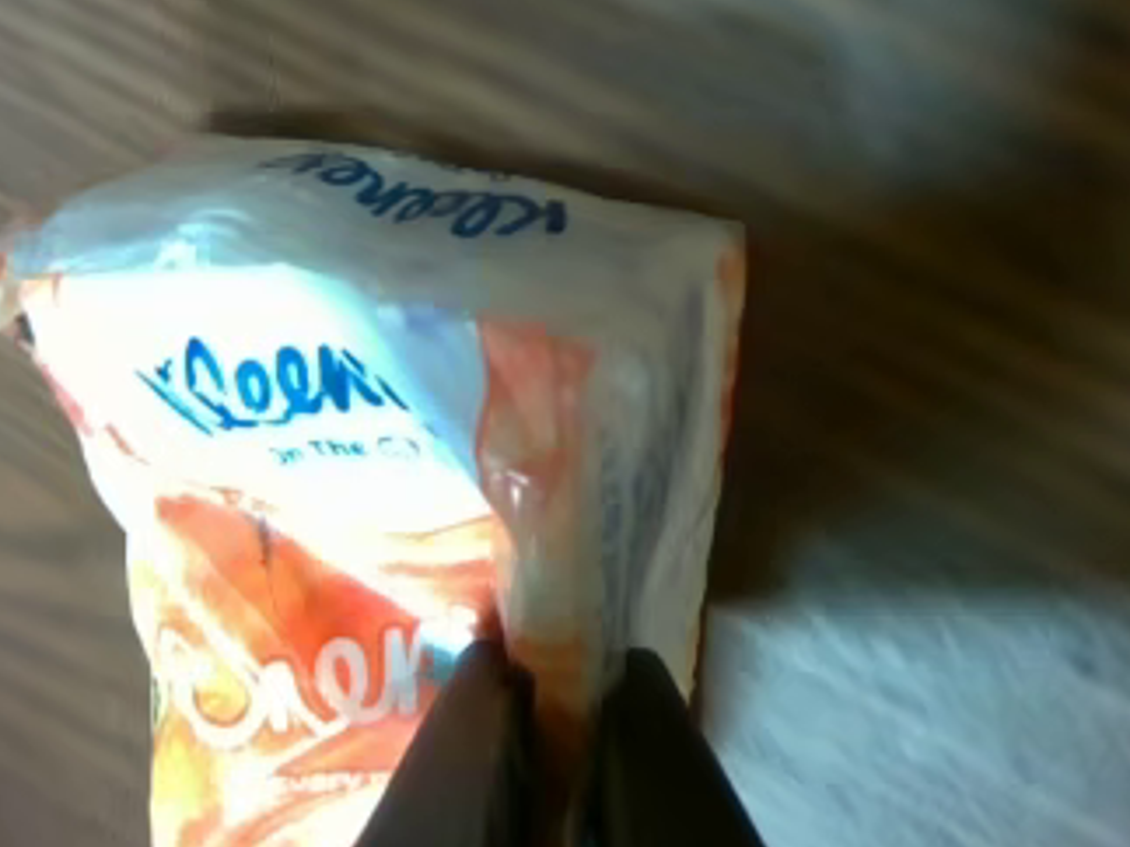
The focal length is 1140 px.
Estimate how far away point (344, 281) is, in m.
0.079
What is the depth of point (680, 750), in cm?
7.2
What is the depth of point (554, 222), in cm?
8.7
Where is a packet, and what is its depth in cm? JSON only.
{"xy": [379, 348], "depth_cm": 7.8}
